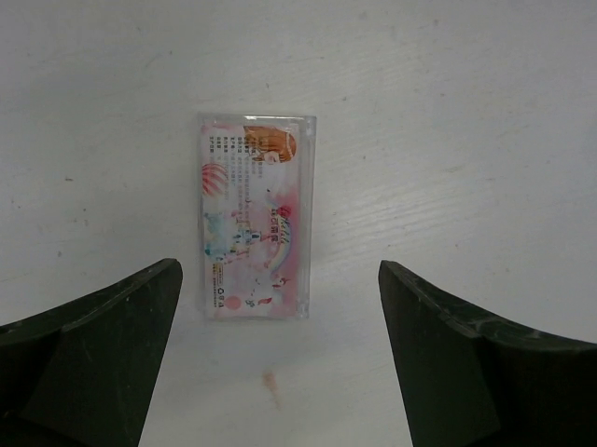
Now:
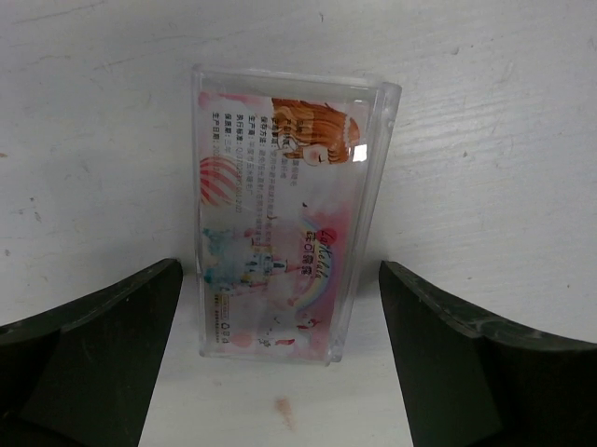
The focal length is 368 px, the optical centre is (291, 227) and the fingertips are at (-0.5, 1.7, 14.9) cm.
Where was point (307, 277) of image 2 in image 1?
[275, 243]
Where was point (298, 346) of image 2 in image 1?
[274, 304]
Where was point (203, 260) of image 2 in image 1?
[204, 237]
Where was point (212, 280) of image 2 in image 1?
[210, 252]
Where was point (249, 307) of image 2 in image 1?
[237, 272]
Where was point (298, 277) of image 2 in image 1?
[269, 244]
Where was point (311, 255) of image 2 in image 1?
[276, 226]
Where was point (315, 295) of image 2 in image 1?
[282, 257]
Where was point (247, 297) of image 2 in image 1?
[235, 264]
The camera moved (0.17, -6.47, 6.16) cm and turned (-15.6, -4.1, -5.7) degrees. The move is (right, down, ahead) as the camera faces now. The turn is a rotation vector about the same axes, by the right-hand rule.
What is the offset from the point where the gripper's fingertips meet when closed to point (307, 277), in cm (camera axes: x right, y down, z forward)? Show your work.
Same point in image 1: (275, 243)
Lens distortion: small
With the camera's turn undone = (275, 243) rotated by (15.6, 4.1, 5.7) degrees = (305, 141)
Disparity in y = 141 - 277 = -136 px
Pixels from centre = 141 - 227 = -86 px
Depth = (focal length * move down - pixels from centre * move ahead) / disparity = (368 * (-6.47) - (-86) * 6.16) / (-136) = (-2380.96 - (-529.76)) / (-136) = -1851.2 / (-136) = 13.6 cm
Right of the camera = (x - centre x) * depth / focal length = (307 - 291) * 13.6 / 368 = 0.6 cm
Down from the camera = (y - centre y) * depth / focal length = (277 - 227) * 13.6 / 368 = 1.8 cm
Offset = (right, down, depth) - fingertips = (0.6, 1.8, 13.6) - (-0.5, 1.7, 14.9) = (1.1, 0.1, -1.3) cm
If I closed now, would that point be between the fingertips? yes
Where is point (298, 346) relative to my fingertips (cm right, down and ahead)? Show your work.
Same point in image 1: (274, 304)
Lens distortion: small
With the camera's turn undone = (274, 304) rotated by (15.6, 4.1, 5.7) degrees = (298, 202)
Disparity in y = 202 - 346 = -144 px
Pixels from centre = 202 - 227 = -25 px
Depth = (focal length * move down - pixels from centre * move ahead) / disparity = (368 * (-6.47) - (-25) * 6.16) / (-144) = (-2380.96 - (-154)) / (-144) = -2226.96 / (-144) = 15.5 cm
Right of the camera = (x - centre x) * depth / focal length = (298 - 291) * 15.5 / 368 = 0.3 cm
Down from the camera = (y - centre y) * depth / focal length = (346 - 227) * 15.5 / 368 = 5.0 cm
Offset = (right, down, depth) - fingertips = (0.3, 5.0, 15.5) - (-0.5, 1.7, 14.9) = (0.8, 3.3, 0.6) cm
If I closed now, would that point be between the fingertips? no
